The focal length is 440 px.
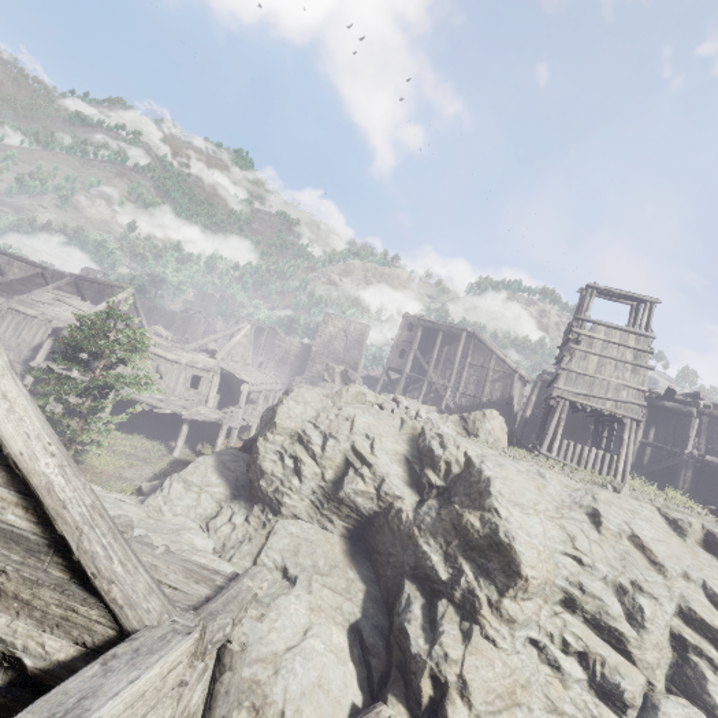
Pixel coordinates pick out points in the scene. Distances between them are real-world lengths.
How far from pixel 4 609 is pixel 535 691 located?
9811 mm

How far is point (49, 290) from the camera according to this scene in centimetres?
3193

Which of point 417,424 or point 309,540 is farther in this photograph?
point 417,424

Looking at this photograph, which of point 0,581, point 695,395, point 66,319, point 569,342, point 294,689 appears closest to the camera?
point 0,581

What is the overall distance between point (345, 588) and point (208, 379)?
19825mm

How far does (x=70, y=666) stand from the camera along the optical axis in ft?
14.3

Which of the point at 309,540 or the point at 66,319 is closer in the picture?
the point at 309,540

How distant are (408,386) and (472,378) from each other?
21.4 feet

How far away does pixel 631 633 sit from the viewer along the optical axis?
988 cm

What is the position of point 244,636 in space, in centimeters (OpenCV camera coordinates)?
(-162, 400, 676)

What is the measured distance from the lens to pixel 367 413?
15492mm

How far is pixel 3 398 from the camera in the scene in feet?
16.0

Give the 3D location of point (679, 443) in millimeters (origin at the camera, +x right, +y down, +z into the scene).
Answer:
(17828, 4732, 23413)

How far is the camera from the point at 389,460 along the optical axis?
13.8m

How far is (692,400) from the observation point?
910 inches

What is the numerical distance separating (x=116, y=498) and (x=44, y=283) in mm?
28740

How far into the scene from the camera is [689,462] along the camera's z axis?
21013mm

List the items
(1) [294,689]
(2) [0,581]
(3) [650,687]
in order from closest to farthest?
(2) [0,581]
(1) [294,689]
(3) [650,687]

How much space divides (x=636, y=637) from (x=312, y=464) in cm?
940

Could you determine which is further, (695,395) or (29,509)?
(695,395)

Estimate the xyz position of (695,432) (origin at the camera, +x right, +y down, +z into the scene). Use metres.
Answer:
(17.19, 3.79, 21.39)

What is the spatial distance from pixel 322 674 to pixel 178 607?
22.8ft

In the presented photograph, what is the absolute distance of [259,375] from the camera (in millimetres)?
33700
